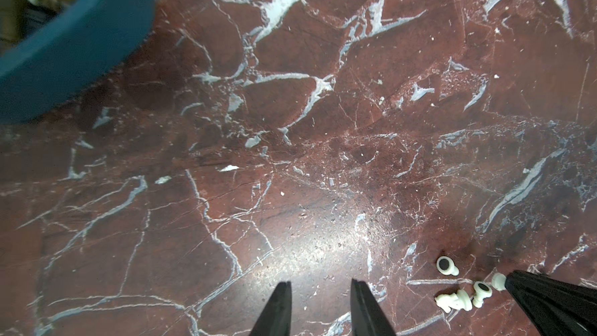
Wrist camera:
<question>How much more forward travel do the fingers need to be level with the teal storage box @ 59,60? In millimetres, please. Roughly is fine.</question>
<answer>63 millimetres more.</answer>
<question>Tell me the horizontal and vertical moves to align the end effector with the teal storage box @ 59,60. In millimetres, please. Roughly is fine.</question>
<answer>Shift 134 millimetres to the left and 80 millimetres up.</answer>
